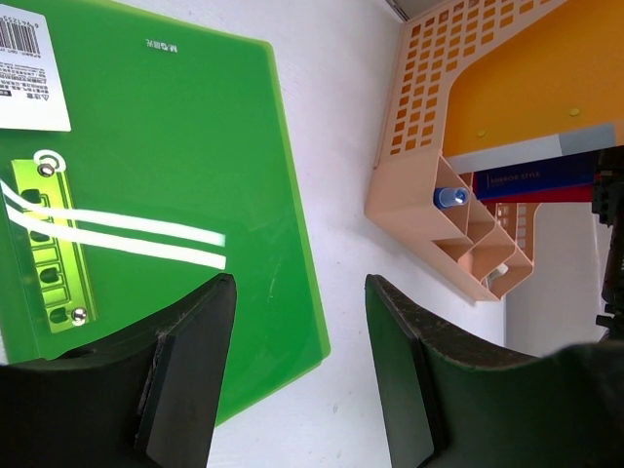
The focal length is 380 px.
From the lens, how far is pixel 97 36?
0.253 meters

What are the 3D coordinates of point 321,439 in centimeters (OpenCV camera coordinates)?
(0.6, 19.3, 36.6)

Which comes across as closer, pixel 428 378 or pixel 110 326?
pixel 428 378

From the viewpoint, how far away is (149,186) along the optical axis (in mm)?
270

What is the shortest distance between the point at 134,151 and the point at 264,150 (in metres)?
0.119

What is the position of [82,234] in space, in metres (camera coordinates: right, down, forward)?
(-0.145, -0.003, 0.236)

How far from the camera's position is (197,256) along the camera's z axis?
291 millimetres

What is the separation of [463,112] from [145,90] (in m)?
0.342

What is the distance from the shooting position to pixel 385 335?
109 mm

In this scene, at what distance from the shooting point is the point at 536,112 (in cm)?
38.7

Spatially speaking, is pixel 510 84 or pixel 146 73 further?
pixel 510 84

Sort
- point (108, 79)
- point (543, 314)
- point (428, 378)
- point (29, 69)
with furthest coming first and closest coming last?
point (543, 314)
point (108, 79)
point (29, 69)
point (428, 378)

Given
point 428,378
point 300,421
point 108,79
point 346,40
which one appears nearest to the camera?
point 428,378

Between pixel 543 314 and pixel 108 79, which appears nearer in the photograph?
pixel 108 79

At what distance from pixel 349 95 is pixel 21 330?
1.264 feet

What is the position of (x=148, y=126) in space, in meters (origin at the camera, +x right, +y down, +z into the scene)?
(-0.119, -0.081, 0.273)

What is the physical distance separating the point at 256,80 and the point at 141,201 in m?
0.161

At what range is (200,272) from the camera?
291 mm

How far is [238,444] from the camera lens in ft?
0.992

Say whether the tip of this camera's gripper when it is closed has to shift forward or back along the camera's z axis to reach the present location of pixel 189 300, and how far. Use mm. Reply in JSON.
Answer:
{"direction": "back", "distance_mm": 38}

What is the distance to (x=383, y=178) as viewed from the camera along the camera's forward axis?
45.2cm

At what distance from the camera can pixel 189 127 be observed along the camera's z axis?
29.6cm

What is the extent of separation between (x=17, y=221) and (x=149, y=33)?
0.538 feet

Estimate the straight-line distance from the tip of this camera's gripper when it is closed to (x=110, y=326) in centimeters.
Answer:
16.0

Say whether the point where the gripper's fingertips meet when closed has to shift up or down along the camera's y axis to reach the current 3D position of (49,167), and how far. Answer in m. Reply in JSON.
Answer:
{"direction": "up", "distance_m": 0.060}

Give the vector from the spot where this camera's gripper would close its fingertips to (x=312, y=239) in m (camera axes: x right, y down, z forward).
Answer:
(0.004, -0.016, 0.235)

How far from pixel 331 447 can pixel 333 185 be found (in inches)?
10.51
